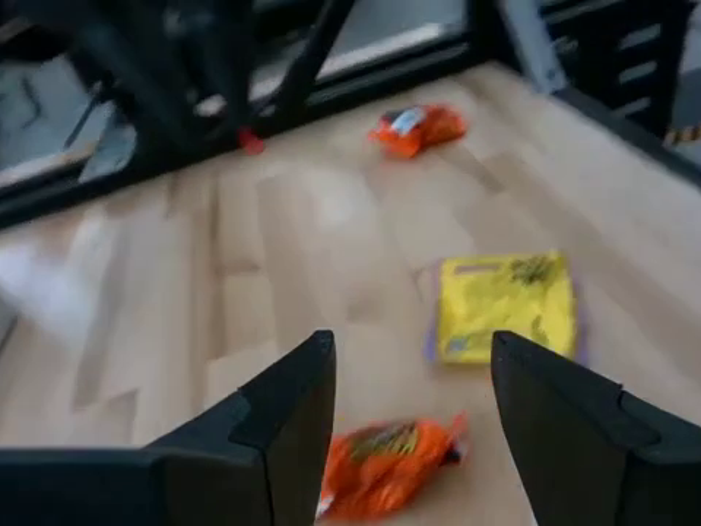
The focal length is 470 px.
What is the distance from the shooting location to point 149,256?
1.276ft

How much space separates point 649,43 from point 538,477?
594 millimetres

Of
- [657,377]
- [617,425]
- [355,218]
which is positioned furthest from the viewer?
[355,218]

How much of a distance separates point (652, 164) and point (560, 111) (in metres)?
0.105

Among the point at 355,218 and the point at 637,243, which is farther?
the point at 355,218

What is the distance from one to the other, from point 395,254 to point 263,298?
91 mm

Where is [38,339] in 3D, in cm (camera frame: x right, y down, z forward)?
(-22.3, 5.5, 34.6)

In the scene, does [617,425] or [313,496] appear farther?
[313,496]

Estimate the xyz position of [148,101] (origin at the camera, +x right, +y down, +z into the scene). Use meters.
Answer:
(-0.081, -0.065, 0.193)

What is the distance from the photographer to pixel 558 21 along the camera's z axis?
0.488 m

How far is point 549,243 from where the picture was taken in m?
0.281

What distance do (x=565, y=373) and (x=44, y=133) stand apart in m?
4.133

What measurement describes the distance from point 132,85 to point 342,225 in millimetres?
184

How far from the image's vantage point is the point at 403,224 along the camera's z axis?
0.333 m

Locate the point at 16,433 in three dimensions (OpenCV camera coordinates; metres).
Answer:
(-0.195, 0.100, 0.283)

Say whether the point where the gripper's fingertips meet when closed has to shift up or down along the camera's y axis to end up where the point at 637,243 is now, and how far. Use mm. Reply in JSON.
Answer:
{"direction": "up", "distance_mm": 31}

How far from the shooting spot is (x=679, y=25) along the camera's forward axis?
0.503 meters

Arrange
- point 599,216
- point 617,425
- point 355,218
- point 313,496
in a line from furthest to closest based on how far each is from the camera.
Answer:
point 355,218, point 599,216, point 313,496, point 617,425

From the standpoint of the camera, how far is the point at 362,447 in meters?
0.197

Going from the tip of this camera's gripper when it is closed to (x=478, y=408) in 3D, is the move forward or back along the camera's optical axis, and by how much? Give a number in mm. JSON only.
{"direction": "forward", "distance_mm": 107}

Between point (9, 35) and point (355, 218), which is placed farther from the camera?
point (355, 218)

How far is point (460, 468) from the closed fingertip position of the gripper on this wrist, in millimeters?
116

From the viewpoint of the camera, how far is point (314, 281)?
313 mm

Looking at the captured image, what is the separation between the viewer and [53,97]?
12.154 ft

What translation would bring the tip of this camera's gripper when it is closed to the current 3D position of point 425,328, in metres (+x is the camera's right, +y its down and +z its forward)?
(0.026, 0.016, 0.150)

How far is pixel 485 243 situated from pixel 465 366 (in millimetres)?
93

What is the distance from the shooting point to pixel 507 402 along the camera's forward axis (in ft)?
0.309
